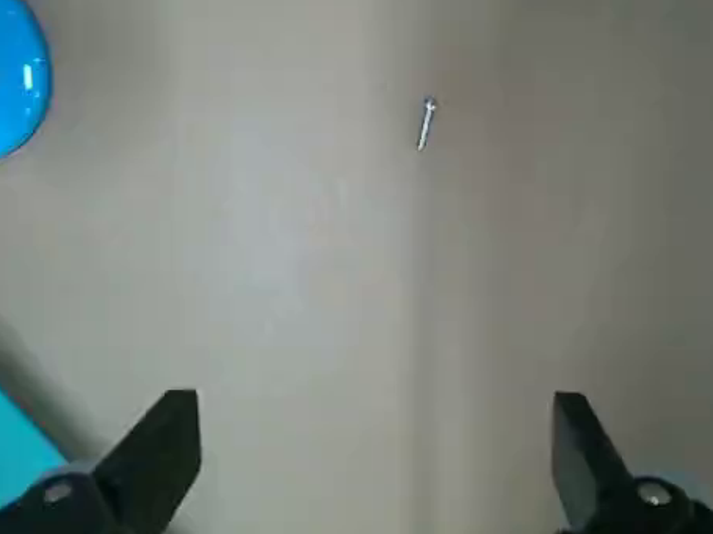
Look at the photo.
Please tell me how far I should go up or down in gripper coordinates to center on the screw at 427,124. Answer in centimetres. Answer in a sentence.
The gripper's vertical error to the screw at 427,124, expressed in its own frame, is 7.2 centimetres up.
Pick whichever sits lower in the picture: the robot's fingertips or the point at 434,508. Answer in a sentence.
The point at 434,508 is lower in the picture.
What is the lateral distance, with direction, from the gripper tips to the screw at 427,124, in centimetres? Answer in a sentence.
The side-to-side move that centers the gripper on the screw at 427,124 is 1.4 centimetres to the right.
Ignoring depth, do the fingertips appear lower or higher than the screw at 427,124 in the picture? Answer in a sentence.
In the picture, the fingertips appear lower than the screw at 427,124.
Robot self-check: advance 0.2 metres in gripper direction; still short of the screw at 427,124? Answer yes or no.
Yes
